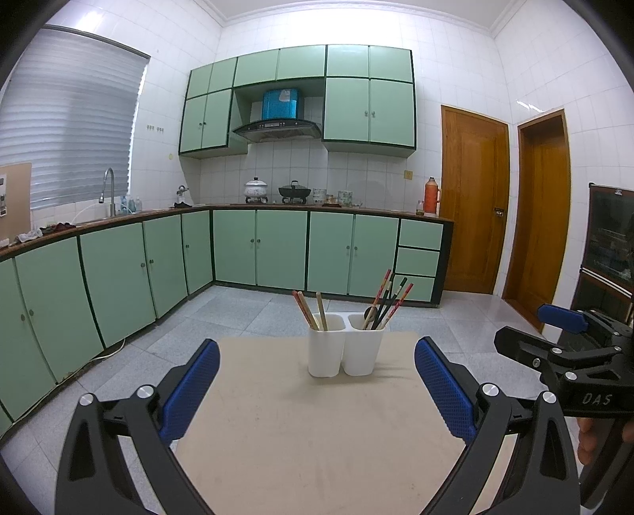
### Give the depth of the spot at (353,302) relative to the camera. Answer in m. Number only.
2.07

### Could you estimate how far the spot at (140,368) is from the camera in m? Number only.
1.01

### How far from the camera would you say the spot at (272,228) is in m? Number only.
2.04

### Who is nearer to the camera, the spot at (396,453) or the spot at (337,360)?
spot at (396,453)

